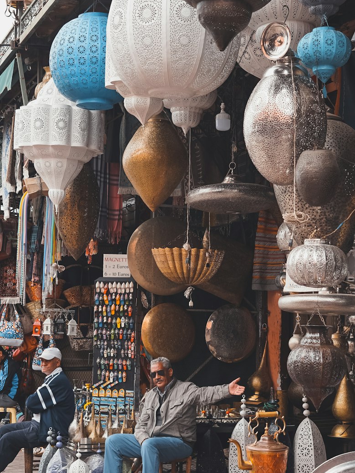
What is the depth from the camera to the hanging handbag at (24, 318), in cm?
902.3
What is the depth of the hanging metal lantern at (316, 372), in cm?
308.0
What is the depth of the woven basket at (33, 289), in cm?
919.5
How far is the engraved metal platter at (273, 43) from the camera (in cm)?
324.0
